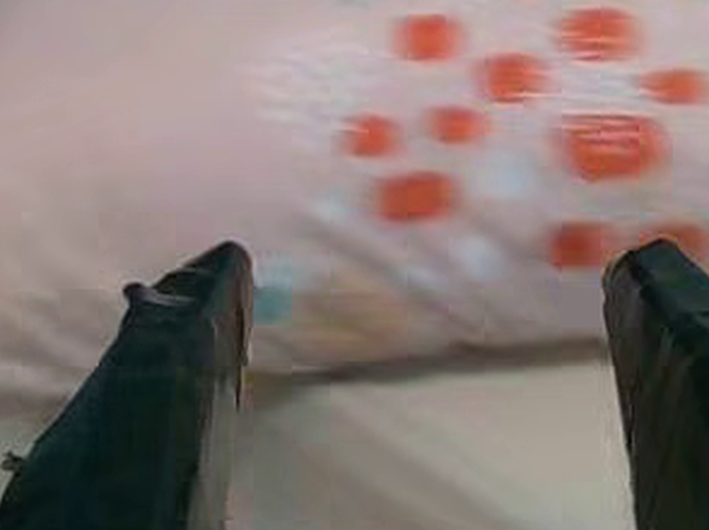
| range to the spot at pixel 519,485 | 48.1cm. |
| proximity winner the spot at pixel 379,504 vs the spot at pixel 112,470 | The spot at pixel 112,470. |
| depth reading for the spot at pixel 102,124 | 47.0cm. |
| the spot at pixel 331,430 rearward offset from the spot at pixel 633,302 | 42.2cm. |
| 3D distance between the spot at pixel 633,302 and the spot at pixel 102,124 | 40.4cm. |
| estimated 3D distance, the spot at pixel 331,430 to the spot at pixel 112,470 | 45.6cm. |
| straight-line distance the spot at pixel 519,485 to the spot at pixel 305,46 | 23.2cm. |
